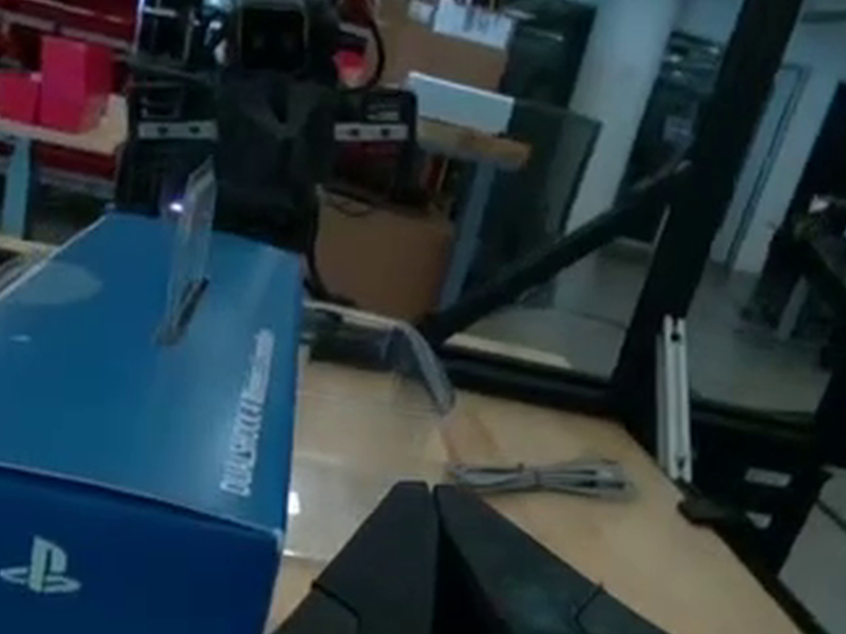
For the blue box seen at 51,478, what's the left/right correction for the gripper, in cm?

5.4 to the left

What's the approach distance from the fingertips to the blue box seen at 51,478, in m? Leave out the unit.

0.010

